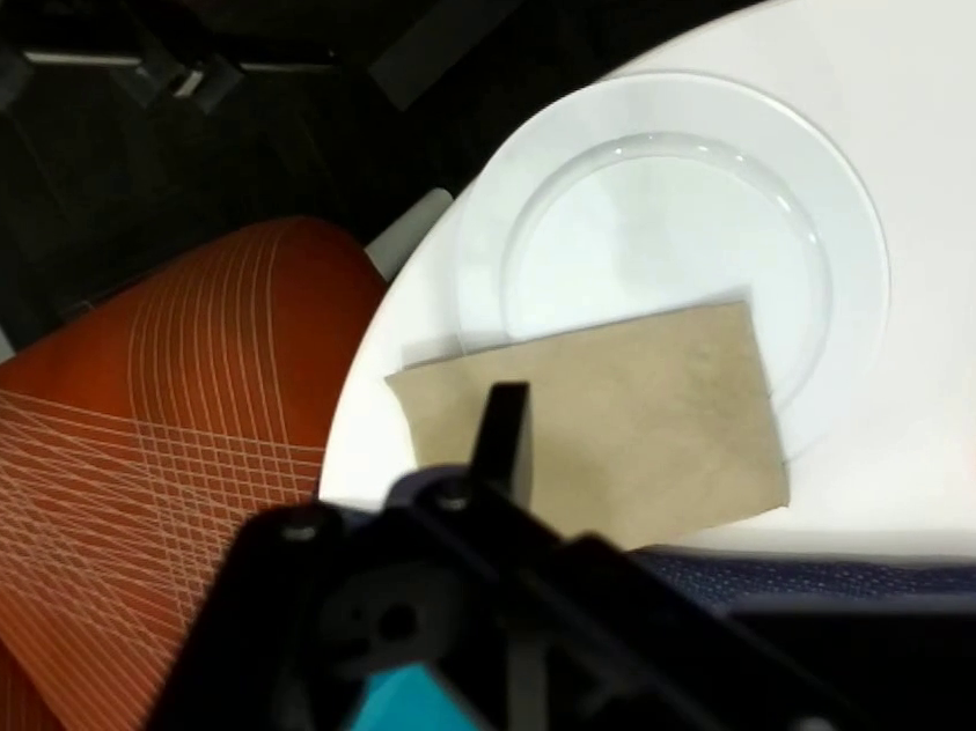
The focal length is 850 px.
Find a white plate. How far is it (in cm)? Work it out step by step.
Pixel: (666, 197)
Opposite edges: (480, 177), (885, 311)
Size in the image = √((885 − 480)² + (311 − 177)²) = 427 px
Real size ≈ 17.5 cm
Depth = focal length × real size ÷ size in the image = 850 × 17.5 ÷ 427 = 34.8 cm
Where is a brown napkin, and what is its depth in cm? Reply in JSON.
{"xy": [655, 440], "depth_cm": 36.9}
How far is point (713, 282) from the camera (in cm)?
35.1
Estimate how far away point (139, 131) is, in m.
1.148
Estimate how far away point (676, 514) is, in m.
0.378
